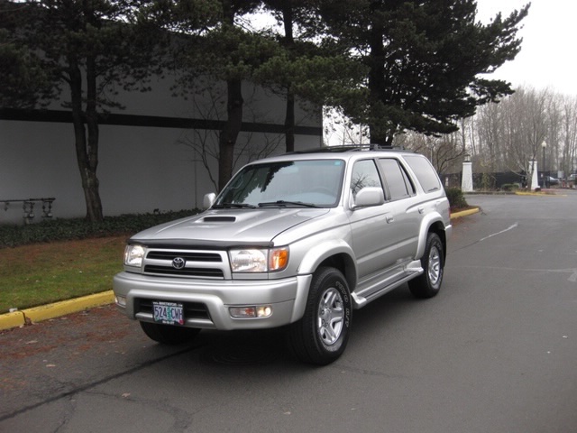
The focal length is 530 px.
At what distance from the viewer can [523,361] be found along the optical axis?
4.76 meters

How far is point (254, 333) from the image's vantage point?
5.86 metres

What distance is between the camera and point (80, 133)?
1320cm

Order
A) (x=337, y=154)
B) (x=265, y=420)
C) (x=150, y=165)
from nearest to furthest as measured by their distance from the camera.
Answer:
(x=265, y=420)
(x=337, y=154)
(x=150, y=165)

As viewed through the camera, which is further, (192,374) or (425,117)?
(425,117)

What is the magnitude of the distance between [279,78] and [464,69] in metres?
9.10

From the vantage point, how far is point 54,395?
4383 millimetres

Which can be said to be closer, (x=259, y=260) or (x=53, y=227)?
(x=259, y=260)

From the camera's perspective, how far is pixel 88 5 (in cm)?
1070

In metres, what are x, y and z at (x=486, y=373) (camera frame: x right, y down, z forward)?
(1.68, 1.33, 4.48)

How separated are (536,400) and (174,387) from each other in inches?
113

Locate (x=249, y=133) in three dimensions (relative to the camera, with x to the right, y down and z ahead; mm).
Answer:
(-1391, -2959, 18734)

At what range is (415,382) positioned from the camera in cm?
434

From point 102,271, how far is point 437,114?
48.5 feet

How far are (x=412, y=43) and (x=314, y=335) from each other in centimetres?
1386

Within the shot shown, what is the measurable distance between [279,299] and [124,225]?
1014 cm

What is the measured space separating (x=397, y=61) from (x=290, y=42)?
5.52 meters

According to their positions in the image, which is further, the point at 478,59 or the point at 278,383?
the point at 478,59

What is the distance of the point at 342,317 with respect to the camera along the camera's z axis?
4.96m

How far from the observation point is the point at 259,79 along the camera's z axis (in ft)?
37.6

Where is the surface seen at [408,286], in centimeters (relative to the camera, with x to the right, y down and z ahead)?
(167, 97, 733)

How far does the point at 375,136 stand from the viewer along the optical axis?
56.4ft

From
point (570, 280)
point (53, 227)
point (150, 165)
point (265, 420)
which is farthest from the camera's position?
point (150, 165)
